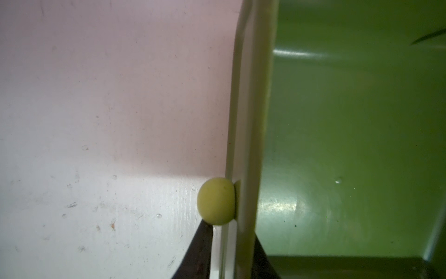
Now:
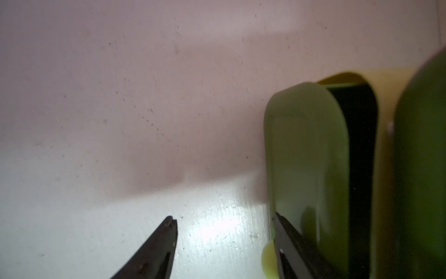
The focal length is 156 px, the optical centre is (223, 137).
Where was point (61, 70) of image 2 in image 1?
out of view
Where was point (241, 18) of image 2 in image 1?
out of view
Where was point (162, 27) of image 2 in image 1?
out of view
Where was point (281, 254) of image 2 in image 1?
on the gripper
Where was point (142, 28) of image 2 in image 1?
out of view
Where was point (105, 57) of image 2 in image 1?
out of view
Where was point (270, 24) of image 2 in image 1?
out of view
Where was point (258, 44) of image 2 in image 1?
out of view
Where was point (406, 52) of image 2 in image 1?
out of view
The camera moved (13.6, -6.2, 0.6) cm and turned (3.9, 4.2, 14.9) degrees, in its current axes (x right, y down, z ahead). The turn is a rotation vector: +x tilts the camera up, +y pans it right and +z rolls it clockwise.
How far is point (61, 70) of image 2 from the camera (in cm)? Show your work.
In image 1: out of view, so can't triangulate
Depth by eye ~ 10.5 cm
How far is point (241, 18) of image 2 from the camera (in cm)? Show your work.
In image 1: out of view, so can't triangulate
Depth by eye ~ 11.8 cm
